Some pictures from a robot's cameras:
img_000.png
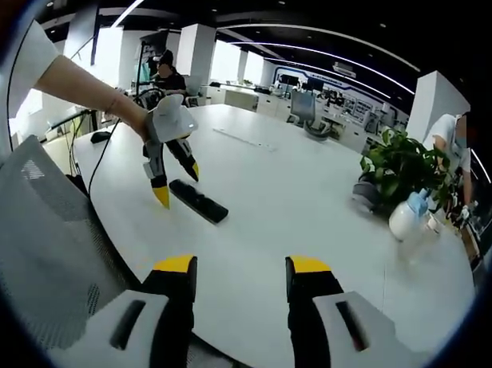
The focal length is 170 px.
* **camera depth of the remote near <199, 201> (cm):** 33
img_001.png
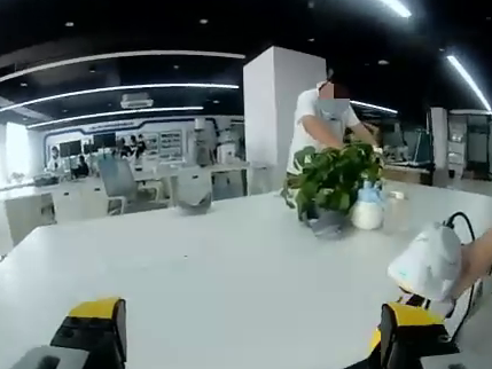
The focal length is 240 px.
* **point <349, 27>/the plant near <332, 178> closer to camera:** plant near <332, 178>
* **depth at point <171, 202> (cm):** 252
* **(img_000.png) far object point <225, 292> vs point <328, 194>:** point <328, 194>
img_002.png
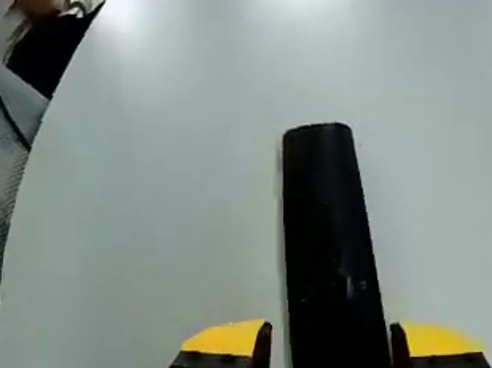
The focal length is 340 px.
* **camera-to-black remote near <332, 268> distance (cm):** 12
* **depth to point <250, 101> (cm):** 22
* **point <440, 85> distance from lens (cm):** 18
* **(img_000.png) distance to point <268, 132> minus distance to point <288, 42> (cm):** -274
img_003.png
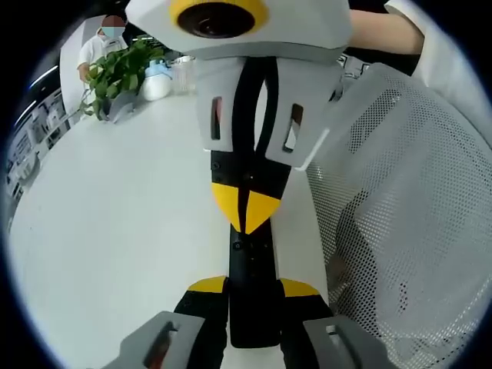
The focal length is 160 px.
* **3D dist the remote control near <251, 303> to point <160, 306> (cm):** 9
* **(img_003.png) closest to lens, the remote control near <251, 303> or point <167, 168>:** remote control near <251, 303>
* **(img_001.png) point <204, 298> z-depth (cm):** 44
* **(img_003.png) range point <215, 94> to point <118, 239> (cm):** 18
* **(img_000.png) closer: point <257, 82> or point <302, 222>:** point <302, 222>
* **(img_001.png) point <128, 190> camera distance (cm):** 213
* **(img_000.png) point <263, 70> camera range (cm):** 521
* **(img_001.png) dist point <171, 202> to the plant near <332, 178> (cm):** 209
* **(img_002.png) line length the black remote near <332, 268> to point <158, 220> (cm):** 11
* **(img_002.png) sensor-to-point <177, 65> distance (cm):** 27
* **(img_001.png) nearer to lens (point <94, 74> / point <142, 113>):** point <94, 74>
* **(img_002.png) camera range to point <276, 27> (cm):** 26
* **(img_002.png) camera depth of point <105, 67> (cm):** 31
